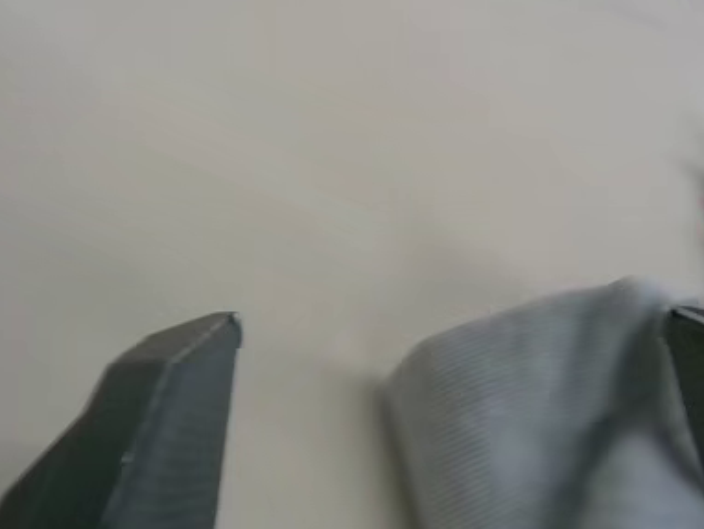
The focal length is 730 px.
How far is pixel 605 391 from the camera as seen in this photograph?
14.5cm

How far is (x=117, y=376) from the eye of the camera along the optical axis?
0.074 metres

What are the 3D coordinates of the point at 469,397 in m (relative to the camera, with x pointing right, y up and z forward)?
(0.023, -0.026, 0.142)

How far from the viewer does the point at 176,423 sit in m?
0.072

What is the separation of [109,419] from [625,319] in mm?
111

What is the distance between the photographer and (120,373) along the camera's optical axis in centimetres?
7.5

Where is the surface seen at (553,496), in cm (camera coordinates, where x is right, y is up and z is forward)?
(3.9, -4.5, 13.7)

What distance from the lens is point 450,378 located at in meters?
0.144

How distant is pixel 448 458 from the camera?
0.139 metres

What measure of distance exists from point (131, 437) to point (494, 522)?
0.090 meters

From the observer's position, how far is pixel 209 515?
8.1 centimetres

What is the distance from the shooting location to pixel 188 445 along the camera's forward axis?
0.247ft

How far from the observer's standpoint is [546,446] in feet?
0.461

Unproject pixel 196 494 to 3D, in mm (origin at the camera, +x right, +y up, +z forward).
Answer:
(-16, -24, 76)
